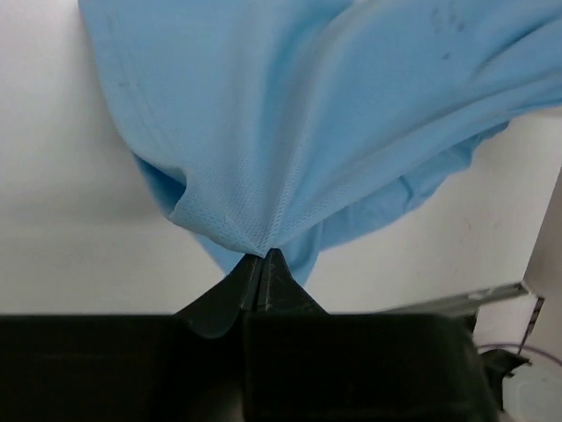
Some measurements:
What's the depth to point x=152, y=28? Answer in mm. 299 millimeters.
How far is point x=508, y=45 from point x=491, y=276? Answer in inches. 17.3 inches.
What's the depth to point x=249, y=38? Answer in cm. 32.2 centimeters.
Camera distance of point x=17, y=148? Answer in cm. 29.0 centimeters.
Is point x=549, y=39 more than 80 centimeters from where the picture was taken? No.
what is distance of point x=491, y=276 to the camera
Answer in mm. 671 millimeters.
